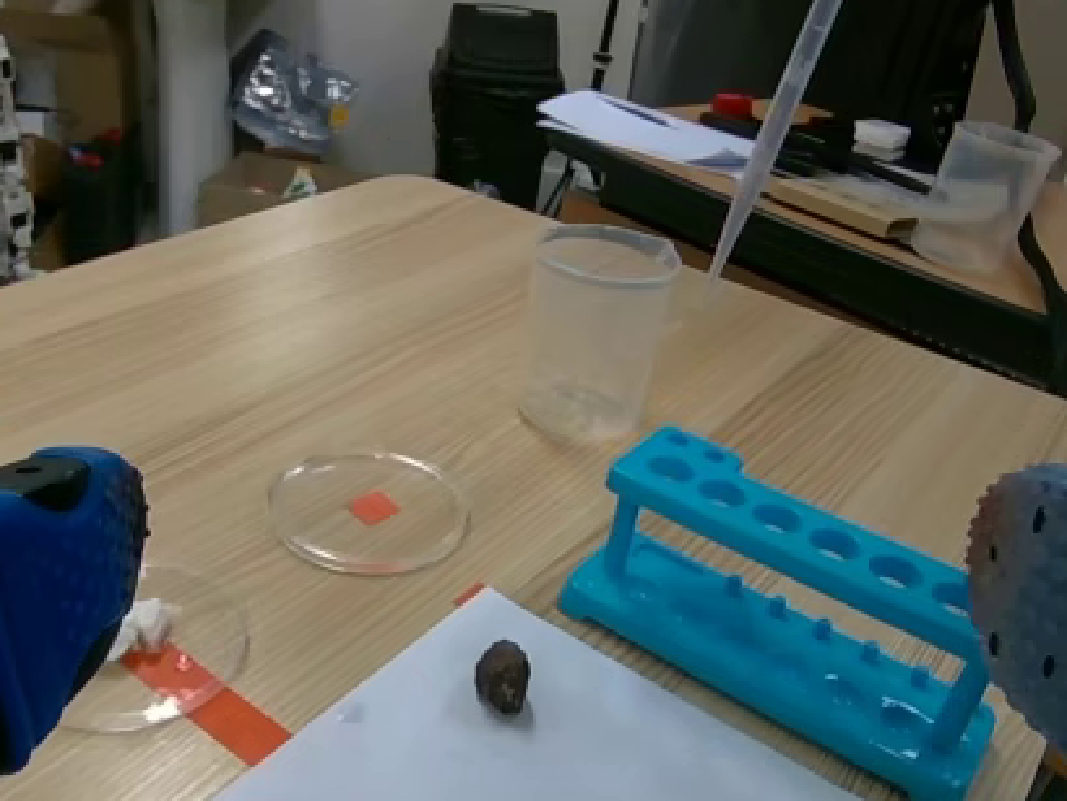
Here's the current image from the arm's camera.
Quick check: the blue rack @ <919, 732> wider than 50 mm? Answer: Yes
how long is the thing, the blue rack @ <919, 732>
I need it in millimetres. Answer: 160
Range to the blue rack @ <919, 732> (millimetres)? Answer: 368
